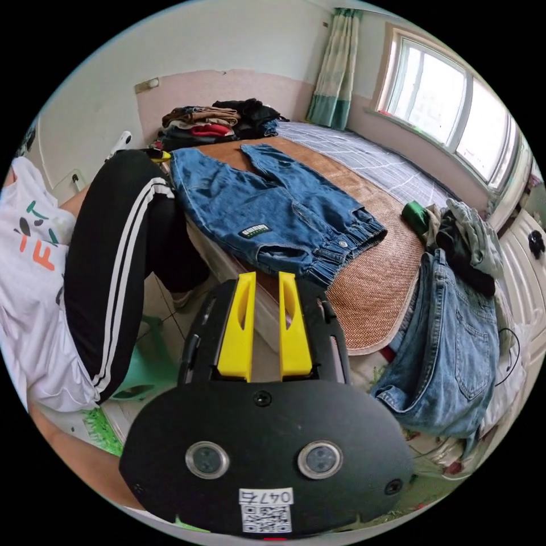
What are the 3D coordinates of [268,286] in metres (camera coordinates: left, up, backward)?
(0.011, -0.018, -0.292)

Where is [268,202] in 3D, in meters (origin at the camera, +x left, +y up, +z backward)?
(0.017, 0.194, -0.387)

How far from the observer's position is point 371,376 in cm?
23.1

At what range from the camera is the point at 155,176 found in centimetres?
30.8

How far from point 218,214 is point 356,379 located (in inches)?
18.41

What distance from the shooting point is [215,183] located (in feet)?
1.338

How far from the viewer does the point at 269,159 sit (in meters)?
0.572

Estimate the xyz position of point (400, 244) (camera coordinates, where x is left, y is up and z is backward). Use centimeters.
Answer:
(-39.2, 10.1, -40.0)

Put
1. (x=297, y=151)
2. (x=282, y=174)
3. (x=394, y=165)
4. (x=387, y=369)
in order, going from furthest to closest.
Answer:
(x=394, y=165), (x=297, y=151), (x=282, y=174), (x=387, y=369)

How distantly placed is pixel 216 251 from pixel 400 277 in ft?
1.515

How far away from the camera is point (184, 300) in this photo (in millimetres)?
750

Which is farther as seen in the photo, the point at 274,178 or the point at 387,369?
the point at 274,178

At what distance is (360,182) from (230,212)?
62.0 centimetres

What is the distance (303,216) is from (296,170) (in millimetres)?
273

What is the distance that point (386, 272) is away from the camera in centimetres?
33.8

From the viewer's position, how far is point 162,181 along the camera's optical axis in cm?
33.4

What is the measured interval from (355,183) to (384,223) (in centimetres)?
26.8

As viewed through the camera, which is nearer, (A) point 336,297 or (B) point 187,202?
(A) point 336,297

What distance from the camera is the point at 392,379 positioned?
8.06 inches

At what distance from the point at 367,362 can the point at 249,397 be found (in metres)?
0.293

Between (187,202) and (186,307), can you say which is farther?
(186,307)

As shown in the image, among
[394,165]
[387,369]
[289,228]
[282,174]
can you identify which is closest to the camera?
[387,369]

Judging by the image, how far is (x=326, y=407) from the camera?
0.042m
